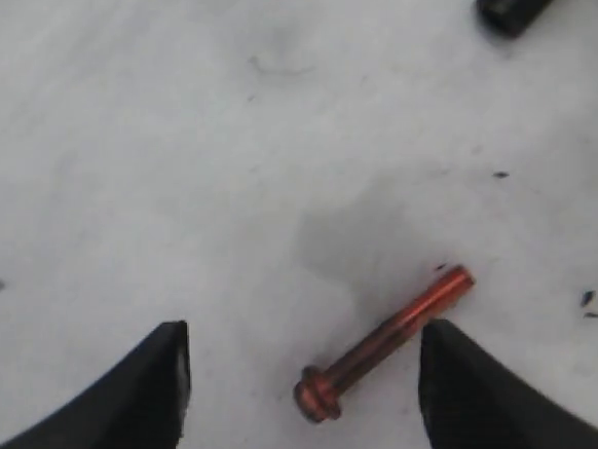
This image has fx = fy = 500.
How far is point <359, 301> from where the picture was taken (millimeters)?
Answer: 189 mm
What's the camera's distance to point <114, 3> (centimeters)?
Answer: 16.6 cm
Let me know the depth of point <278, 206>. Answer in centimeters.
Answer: 18.1 cm
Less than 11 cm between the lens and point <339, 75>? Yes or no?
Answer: no
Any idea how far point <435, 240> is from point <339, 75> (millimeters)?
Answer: 68 mm
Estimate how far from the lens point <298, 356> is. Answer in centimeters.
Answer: 19.5 cm
